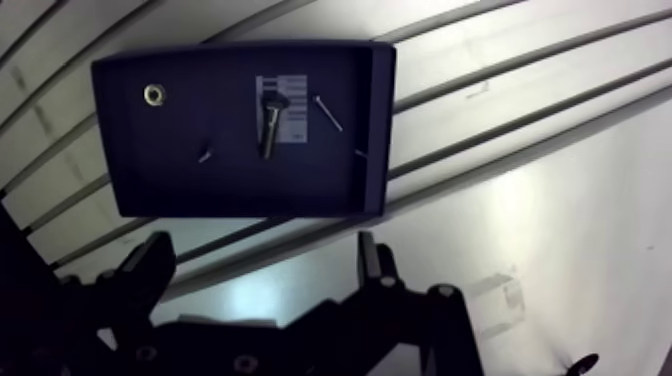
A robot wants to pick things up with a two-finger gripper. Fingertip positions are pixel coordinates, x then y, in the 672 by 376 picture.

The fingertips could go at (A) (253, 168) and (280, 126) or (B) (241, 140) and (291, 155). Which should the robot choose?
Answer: B

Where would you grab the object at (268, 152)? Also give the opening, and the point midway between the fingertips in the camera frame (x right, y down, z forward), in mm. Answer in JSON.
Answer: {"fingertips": [[267, 165], [270, 86]], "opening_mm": 60, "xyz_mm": [-45, -51, 270]}

